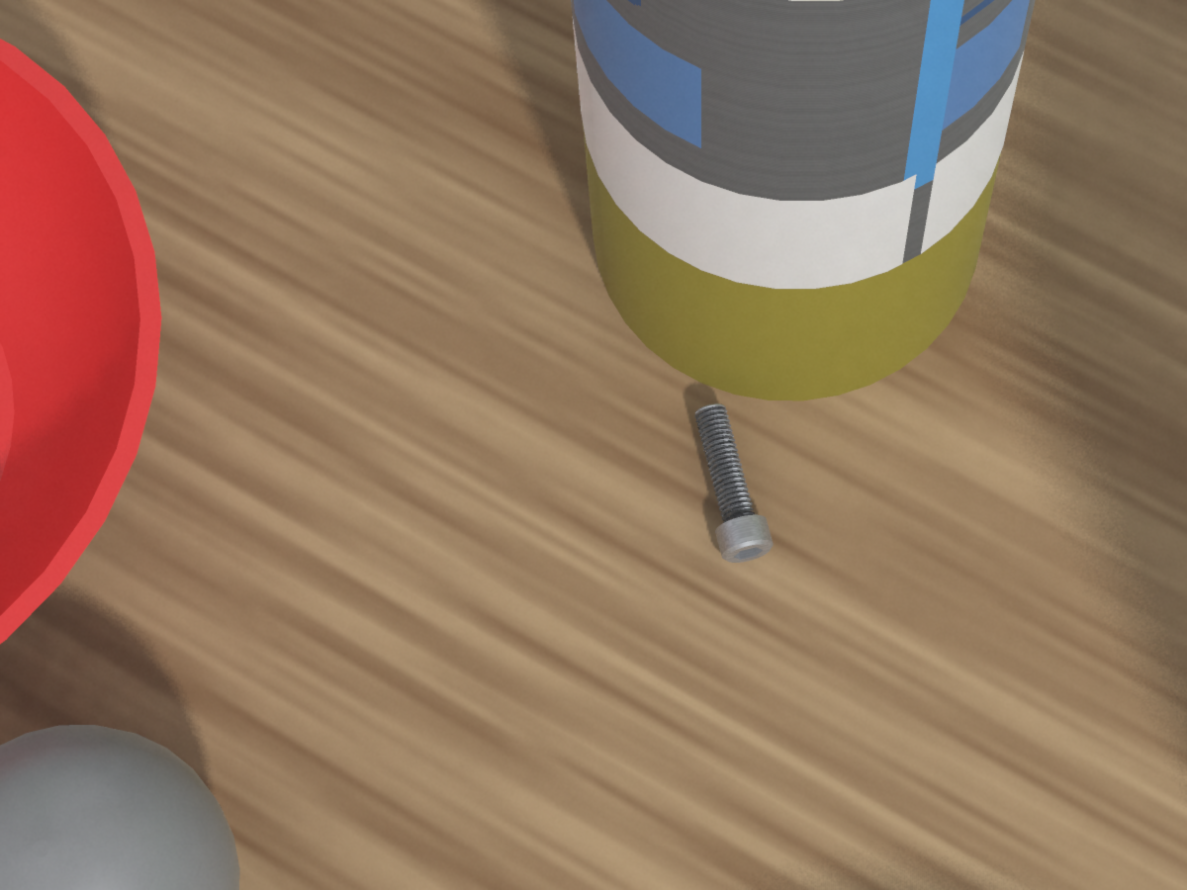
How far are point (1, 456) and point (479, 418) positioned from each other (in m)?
0.072

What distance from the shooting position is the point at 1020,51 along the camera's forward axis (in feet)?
1.113

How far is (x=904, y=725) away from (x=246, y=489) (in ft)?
0.341

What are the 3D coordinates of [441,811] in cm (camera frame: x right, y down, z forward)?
(-2.2, 5.2, 37.8)

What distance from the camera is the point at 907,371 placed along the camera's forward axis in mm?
401

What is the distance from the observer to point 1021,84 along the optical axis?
41.8 cm

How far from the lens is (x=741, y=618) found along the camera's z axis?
1.271 ft

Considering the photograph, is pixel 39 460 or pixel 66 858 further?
pixel 39 460

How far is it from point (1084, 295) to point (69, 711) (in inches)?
6.47

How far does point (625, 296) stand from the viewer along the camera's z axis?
395mm

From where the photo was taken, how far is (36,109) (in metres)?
0.389

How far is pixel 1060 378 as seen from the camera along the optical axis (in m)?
0.399

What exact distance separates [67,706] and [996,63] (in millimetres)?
163

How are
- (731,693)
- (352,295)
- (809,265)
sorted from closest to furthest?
1. (809,265)
2. (731,693)
3. (352,295)

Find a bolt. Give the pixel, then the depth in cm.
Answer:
(731, 489), 38.8 cm

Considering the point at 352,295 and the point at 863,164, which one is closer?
the point at 863,164

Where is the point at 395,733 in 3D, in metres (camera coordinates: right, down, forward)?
(-0.029, 0.042, 0.383)

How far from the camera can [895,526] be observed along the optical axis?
1.285 feet
